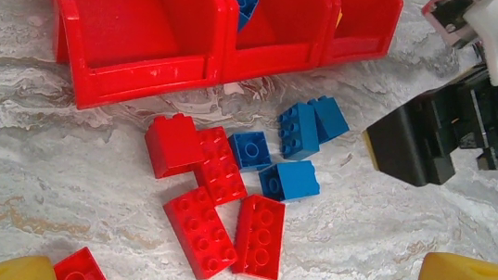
1. For the bright red plastic tray seen at x=146, y=6 to end up at the red lego seen at x=259, y=233, does it shift right or left?
1: right
2: left
1
2. Looking at this image, is the red lego seen at x=259, y=233 too wide for a gripper whose fingers open to 8 cm?
1: No
2: Yes
1
3. In this photo, which way must the bright red plastic tray seen at x=146, y=6 travel vertically to reach the red lego seen at x=259, y=233: up or down?
1: down
2: up
1
